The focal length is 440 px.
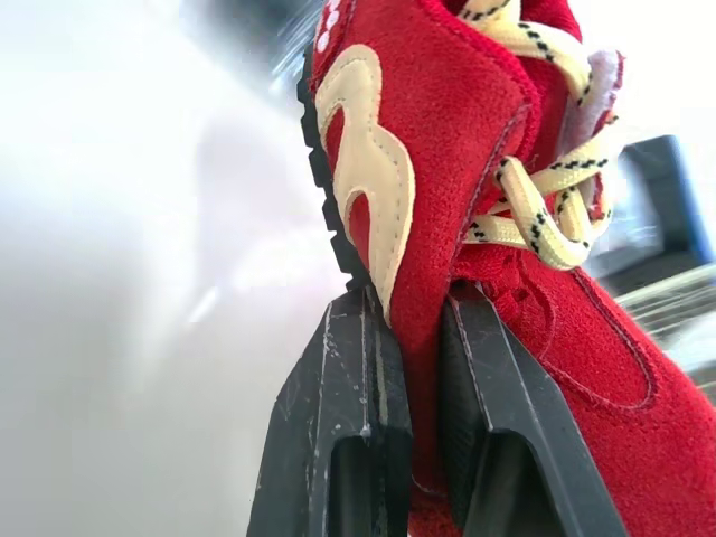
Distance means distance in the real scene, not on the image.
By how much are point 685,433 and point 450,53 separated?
8.1cm

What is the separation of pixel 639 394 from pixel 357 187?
2.64 inches

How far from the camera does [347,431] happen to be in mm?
58

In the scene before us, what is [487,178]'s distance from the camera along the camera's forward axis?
0.232ft

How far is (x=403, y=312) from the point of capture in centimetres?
7.2

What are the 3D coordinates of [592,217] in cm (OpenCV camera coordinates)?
(4.0, -0.9, 7.8)

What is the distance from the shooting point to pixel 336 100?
0.093 m

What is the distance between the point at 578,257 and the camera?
7.6 cm

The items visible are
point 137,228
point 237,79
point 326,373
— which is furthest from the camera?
point 237,79

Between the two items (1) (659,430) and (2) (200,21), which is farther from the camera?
(2) (200,21)

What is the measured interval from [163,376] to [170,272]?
39 mm

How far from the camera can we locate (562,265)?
0.075 meters

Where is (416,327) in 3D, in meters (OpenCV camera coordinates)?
(0.009, 0.010, 0.072)

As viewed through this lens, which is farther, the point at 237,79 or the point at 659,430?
the point at 237,79

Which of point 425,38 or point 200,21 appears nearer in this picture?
point 425,38

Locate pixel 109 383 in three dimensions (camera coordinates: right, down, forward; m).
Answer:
(-0.074, 0.034, 0.127)

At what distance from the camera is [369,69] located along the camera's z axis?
0.084 meters

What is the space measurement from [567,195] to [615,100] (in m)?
0.016

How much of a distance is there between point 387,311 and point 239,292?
11.8 centimetres

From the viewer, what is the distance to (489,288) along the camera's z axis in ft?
0.278

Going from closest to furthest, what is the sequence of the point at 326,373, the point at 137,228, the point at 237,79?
the point at 326,373
the point at 137,228
the point at 237,79

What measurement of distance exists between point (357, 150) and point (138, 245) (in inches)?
4.30

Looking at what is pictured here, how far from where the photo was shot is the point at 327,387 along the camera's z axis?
62 millimetres
